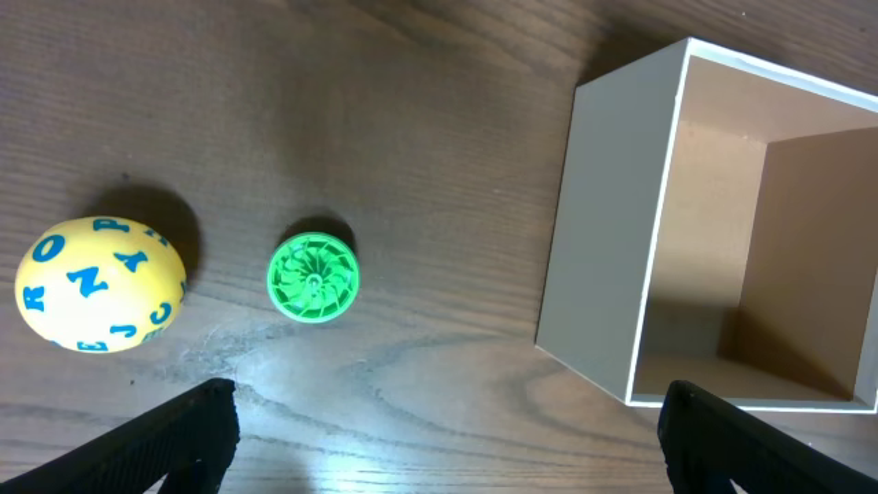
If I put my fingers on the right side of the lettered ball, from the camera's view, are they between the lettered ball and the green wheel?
Yes
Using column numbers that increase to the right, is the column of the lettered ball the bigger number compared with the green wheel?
No
